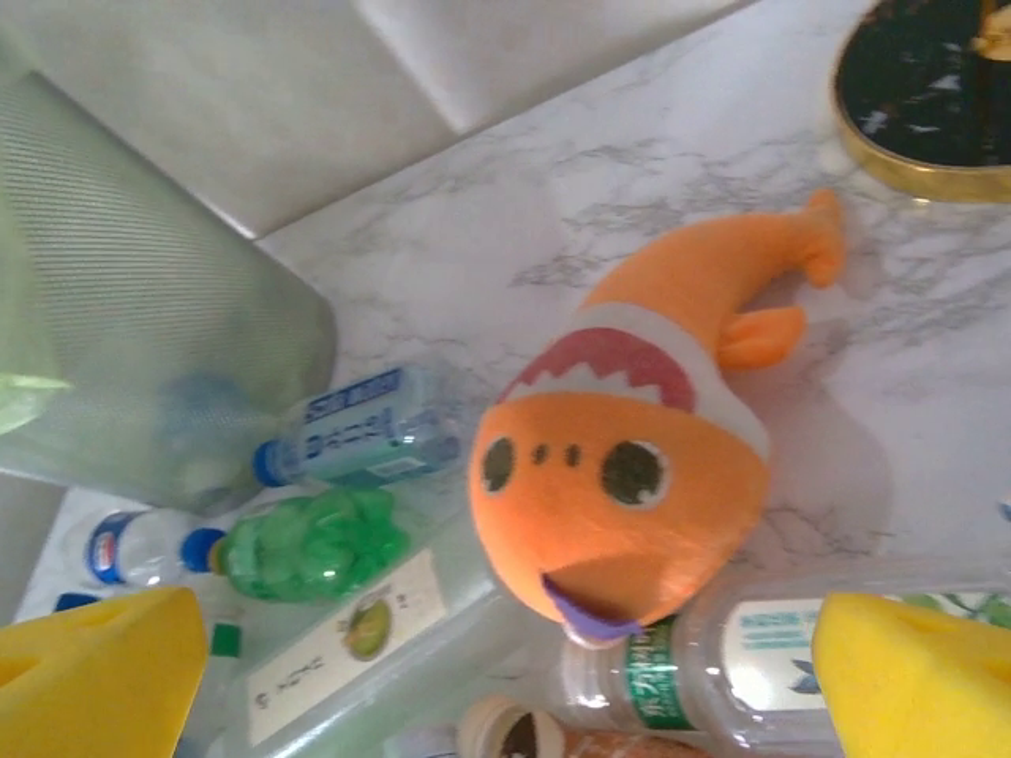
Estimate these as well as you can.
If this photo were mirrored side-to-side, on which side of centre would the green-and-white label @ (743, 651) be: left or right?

left

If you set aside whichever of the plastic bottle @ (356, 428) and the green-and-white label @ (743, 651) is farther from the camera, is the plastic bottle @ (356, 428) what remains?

no

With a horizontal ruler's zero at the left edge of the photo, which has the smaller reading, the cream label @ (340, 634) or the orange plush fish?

the cream label

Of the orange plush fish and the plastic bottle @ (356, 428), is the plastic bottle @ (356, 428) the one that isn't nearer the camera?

yes

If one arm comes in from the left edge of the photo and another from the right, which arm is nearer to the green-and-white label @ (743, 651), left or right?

right

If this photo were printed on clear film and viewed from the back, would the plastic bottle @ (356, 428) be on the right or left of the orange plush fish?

right

